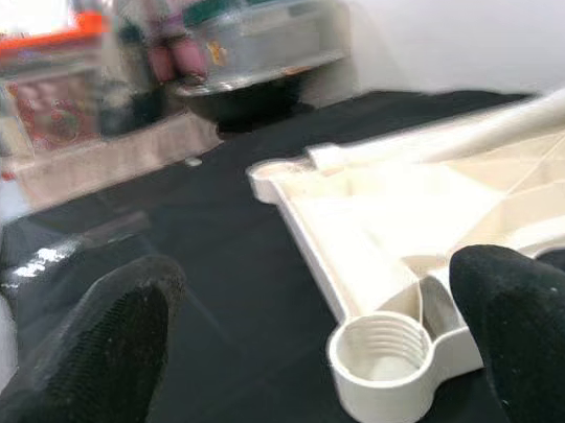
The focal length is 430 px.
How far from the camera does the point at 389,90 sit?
90.8 cm

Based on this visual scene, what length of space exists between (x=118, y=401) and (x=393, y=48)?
2.993 feet

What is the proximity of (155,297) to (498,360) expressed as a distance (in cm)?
6.7

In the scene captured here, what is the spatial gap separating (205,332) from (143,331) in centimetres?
24.8

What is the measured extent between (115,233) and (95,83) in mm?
608

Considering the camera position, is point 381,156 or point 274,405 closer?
point 274,405

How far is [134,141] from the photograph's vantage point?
1.02m

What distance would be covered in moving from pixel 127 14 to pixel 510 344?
1199 mm

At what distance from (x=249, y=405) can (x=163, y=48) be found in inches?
41.45

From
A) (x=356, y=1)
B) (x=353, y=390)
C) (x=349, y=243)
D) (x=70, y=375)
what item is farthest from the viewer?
(x=356, y=1)

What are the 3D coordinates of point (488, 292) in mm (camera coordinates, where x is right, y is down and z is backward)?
(40, 16, -83)

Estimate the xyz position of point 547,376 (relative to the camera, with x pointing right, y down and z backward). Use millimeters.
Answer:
(43, 27, -67)

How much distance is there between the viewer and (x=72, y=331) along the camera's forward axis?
0.07 metres

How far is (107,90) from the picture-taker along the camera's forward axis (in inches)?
38.94

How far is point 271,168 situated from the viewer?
1.648 ft

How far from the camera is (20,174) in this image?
0.91 m

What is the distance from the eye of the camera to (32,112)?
3.064 ft

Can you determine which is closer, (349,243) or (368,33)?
(349,243)

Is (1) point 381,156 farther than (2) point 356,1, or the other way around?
(2) point 356,1

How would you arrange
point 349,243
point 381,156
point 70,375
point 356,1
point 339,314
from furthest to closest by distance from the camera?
point 356,1, point 381,156, point 349,243, point 339,314, point 70,375

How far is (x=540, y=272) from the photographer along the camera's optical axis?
0.251 ft

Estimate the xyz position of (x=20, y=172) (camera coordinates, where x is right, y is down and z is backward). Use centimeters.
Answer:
(-55.7, -8.2, -91.2)

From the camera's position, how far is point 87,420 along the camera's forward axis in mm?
62
